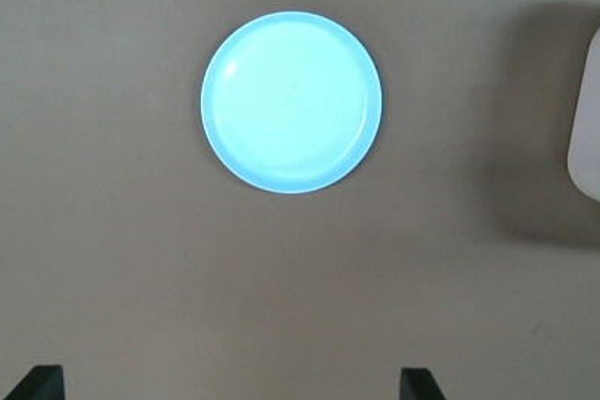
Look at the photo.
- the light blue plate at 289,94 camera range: 59 centimeters
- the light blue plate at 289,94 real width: 18 centimeters
